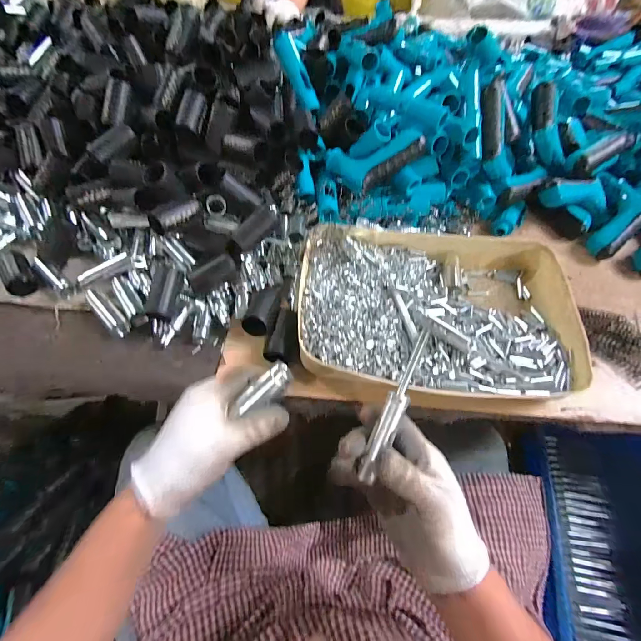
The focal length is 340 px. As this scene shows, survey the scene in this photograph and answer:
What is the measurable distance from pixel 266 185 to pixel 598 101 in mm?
692

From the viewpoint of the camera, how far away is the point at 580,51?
2.853ft

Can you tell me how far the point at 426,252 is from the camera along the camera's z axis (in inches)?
19.47

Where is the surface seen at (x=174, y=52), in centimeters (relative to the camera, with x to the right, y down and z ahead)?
(-22.6, -41.5, 52.7)

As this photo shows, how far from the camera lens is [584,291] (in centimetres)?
49.9

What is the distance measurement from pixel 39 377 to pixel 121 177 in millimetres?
269

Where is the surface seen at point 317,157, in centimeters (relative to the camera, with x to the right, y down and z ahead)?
(-0.5, -24.9, 52.1)

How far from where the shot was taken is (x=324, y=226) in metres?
0.464

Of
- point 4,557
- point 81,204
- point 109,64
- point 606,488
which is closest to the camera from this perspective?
point 81,204

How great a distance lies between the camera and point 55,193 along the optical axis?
0.486 metres

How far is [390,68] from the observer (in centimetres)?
54.8

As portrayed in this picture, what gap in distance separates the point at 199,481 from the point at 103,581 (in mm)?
92

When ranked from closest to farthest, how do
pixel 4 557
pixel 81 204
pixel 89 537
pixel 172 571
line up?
pixel 89 537, pixel 172 571, pixel 81 204, pixel 4 557

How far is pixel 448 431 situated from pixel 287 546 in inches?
11.82

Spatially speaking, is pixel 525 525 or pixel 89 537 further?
pixel 525 525

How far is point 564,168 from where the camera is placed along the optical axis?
21.33 inches

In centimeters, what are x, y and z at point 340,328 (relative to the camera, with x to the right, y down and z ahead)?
(2.3, 1.0, 38.9)

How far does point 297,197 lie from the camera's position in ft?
1.640

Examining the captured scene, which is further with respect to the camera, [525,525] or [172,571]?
[525,525]

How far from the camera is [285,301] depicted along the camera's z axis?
44.8 centimetres

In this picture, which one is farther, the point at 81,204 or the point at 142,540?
the point at 81,204

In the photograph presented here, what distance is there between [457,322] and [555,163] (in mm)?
346

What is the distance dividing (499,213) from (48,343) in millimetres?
668
